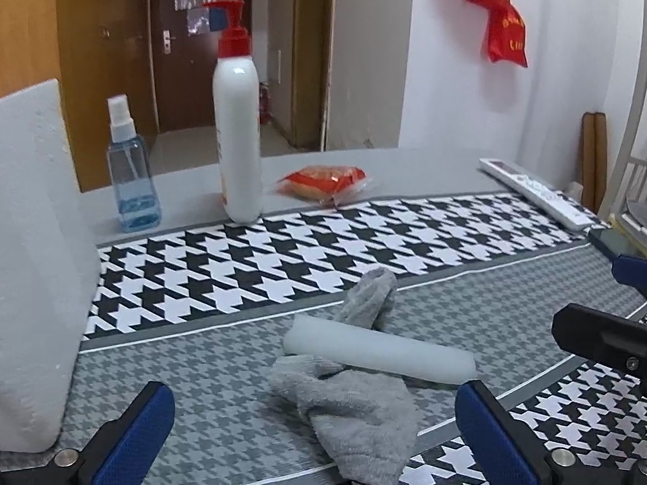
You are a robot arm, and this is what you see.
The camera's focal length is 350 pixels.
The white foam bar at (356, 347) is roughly 21 millimeters across.
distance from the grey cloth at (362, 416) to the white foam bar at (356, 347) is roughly 42 millimeters
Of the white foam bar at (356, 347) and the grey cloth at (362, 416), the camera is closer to the grey cloth.
